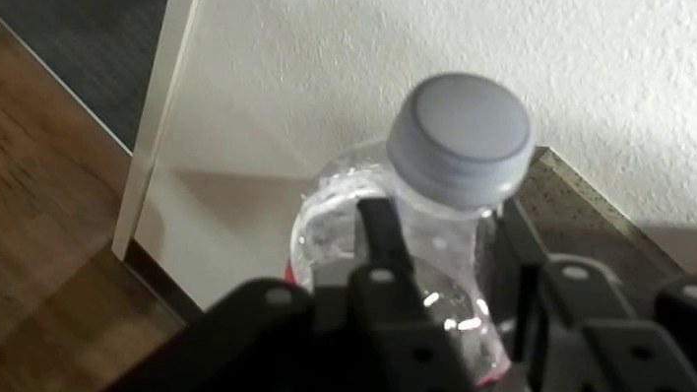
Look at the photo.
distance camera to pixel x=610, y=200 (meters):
0.607
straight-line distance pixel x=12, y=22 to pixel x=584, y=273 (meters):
1.680
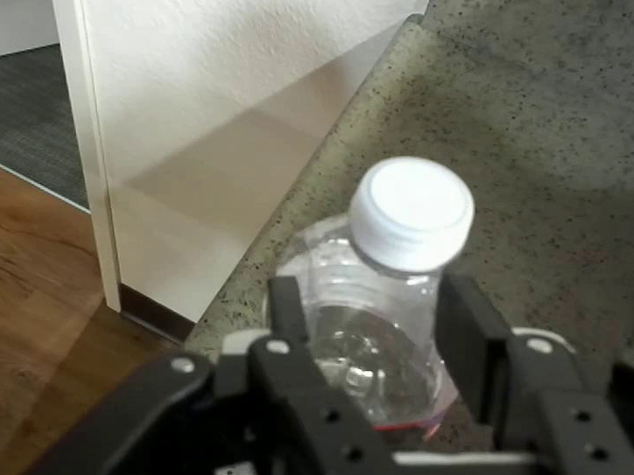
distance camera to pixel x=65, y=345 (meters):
1.218
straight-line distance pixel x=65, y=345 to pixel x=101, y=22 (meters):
0.710
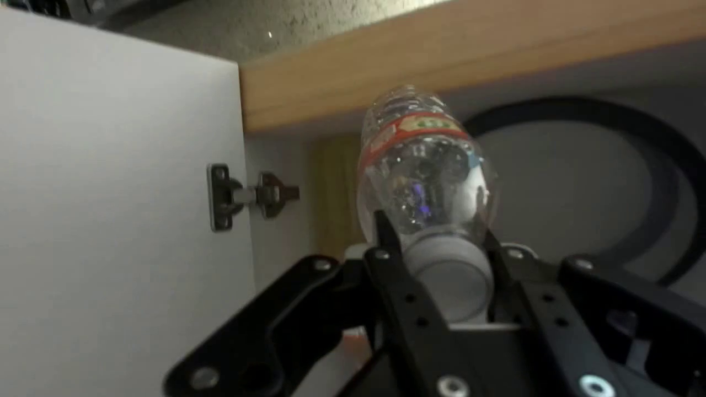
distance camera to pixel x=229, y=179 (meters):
0.373
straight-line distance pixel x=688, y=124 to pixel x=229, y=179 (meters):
0.402
